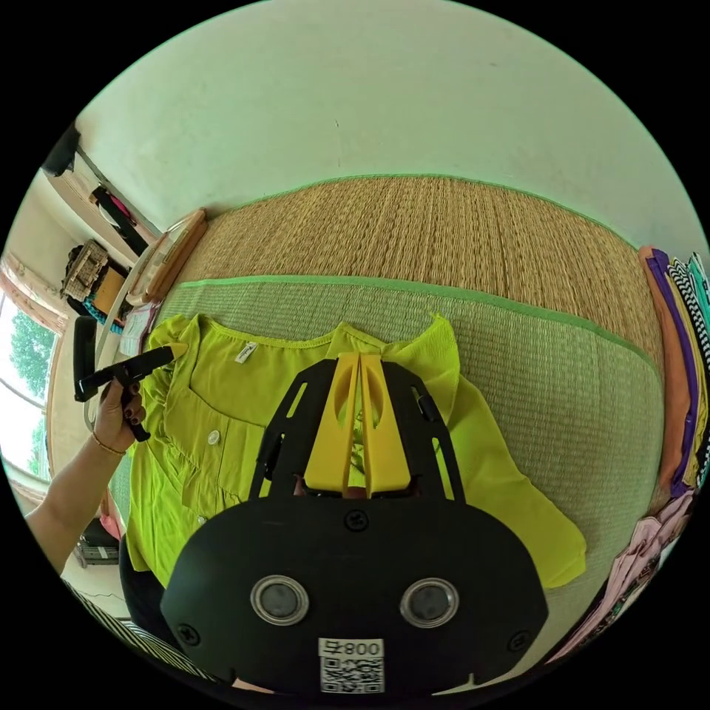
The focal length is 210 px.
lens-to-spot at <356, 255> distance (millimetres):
258
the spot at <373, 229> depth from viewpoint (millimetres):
265
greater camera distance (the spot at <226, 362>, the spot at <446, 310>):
spot at <226, 362>
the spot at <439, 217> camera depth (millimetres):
241
